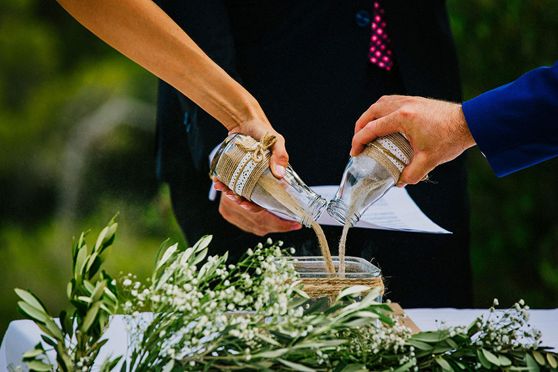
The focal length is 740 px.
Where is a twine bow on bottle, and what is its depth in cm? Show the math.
Location: (258, 145)
Edges: (241, 149), (276, 141)
Apparent size = √((276 − 241)² + (149 − 141)²) = 36 px
True size ≈ 4.5 cm
Distance from the camera = focal length × true size ÷ apparent size = 740 × 4.5 ÷ 36 = 92.5 cm
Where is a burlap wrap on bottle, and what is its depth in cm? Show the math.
Location: (245, 163)
Edges: (228, 187), (267, 133)
Apparent size = √((267 − 228)² + (187 − 133)²) = 67 px
True size ≈ 8.5 cm
Distance from the camera = focal length × true size ÷ apparent size = 740 × 8.5 ÷ 67 = 93.9 cm
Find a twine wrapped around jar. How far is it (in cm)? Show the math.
Location: (338, 285)
Edges: (302, 288), (383, 283)
Apparent size = √((383 − 302)² + (288 − 283)²) = 81 px
True size ≈ 9.5 cm
Distance from the camera = focal length × true size ÷ apparent size = 740 × 9.5 ÷ 81 = 86.8 cm
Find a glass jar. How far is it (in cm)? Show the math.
Location: (261, 180)
Edges: (218, 149), (319, 217)
Apparent size = √((319 − 218)² + (217 − 149)²) = 122 px
True size ≈ 15.7 cm
Distance from the camera = focal length × true size ÷ apparent size = 740 × 15.7 ÷ 122 = 95.2 cm
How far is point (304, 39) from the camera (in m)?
1.327
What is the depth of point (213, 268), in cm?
82.2
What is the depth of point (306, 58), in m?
1.331
